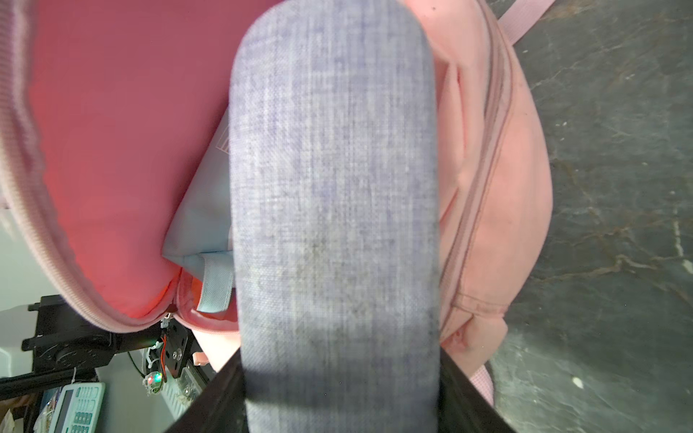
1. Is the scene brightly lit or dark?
Brightly lit
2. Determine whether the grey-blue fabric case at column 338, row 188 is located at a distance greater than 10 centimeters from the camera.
no
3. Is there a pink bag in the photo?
Yes, there is.
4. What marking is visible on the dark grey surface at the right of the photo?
Pale, irregular veins
